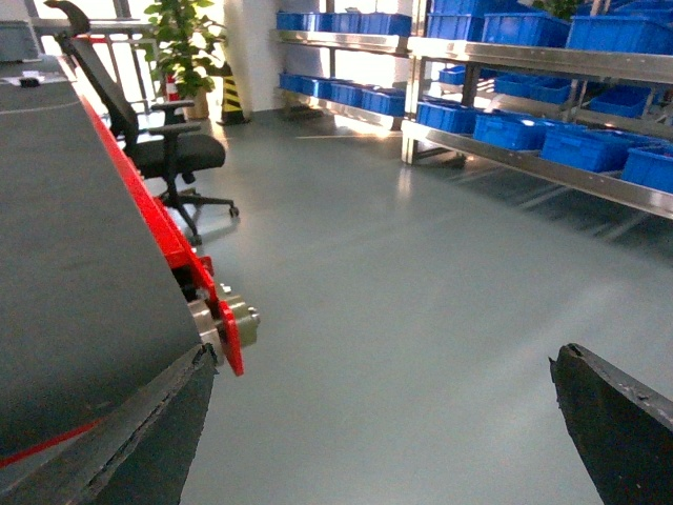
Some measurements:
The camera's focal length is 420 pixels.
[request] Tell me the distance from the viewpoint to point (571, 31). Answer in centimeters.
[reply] 210
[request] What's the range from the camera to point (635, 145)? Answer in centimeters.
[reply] 234
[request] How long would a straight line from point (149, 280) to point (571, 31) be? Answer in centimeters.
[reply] 241
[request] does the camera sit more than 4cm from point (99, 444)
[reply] yes
